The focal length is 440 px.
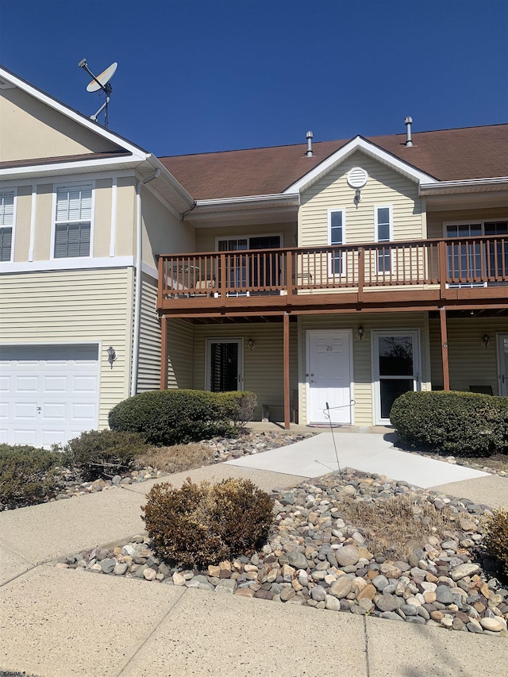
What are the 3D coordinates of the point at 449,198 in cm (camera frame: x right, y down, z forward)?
(484, -347, 1097)

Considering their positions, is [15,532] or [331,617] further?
[15,532]

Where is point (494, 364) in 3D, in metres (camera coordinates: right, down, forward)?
(6.08, 0.66, 11.23)

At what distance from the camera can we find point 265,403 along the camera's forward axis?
40.2 ft

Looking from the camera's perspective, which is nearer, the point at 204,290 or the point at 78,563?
the point at 78,563

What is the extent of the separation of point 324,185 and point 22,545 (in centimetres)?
1037

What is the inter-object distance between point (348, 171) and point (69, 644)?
37.2 ft

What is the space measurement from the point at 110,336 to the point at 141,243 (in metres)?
2.18

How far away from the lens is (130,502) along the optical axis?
191 inches

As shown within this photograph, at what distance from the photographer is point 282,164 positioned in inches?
567

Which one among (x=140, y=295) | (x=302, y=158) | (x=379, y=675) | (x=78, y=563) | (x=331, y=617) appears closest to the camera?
(x=379, y=675)

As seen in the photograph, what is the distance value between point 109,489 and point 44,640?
10.2ft

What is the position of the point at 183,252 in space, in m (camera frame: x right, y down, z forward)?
(-1.96, -2.40, 12.41)

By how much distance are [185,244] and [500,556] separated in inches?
430

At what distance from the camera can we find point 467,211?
11539 mm

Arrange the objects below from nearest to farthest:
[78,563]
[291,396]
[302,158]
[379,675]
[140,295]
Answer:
1. [379,675]
2. [78,563]
3. [140,295]
4. [291,396]
5. [302,158]

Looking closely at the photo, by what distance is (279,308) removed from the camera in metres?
10.3

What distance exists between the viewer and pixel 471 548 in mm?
3641

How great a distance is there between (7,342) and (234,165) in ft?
30.0

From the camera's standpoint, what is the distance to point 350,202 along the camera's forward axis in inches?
448

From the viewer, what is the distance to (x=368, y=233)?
36.8 ft

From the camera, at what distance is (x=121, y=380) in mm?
9453

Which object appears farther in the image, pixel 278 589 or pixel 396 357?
pixel 396 357
